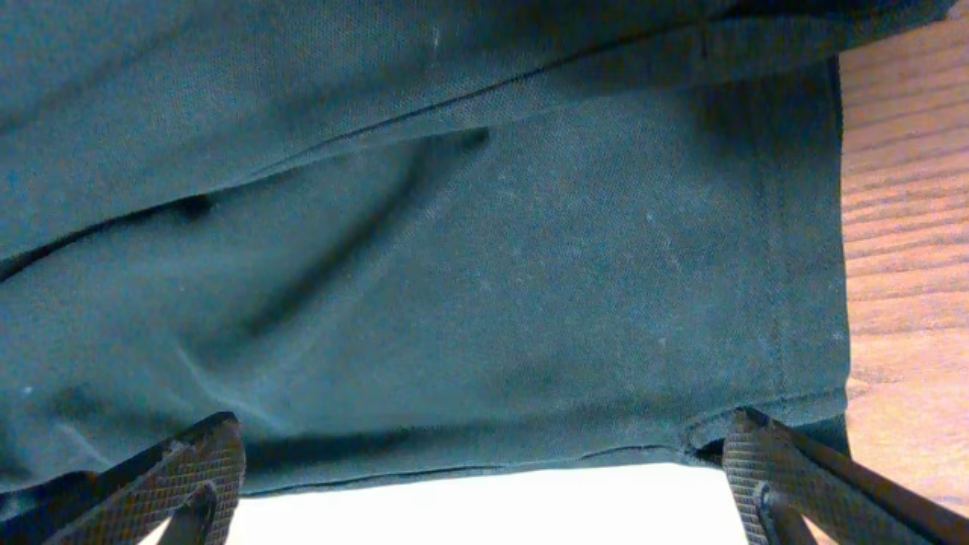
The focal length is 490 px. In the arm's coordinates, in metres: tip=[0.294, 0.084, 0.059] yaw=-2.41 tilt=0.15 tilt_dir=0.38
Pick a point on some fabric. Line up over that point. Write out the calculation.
Fabric: pixel (432, 232)
Where the gripper would land: (513, 293)
Gap right in the picture ~ -0.027 m
Gap up in the picture ~ 0.020 m
Picture right, in the arm's axes = (cos(yaw), sin(yaw)) = (cos(-2.41), sin(-2.41)) = (-0.744, -0.668)
Picture up, in the arm's axes = (-sin(yaw), cos(yaw)) = (0.668, -0.744)
Move = gap right * picture right + gap up * picture up = -0.027 * (-0.744, -0.668) + 0.020 * (0.668, -0.744) = (0.033, 0.003) m
Target = tip + move = (0.294, 0.084) + (0.033, 0.003) = (0.327, 0.087) m
Distance to move = sqrt(0.033**2 + 0.003**2) = 0.033 m
Lined up to begin with (within 0.02 m)? 0.033 >= 0.02, so no
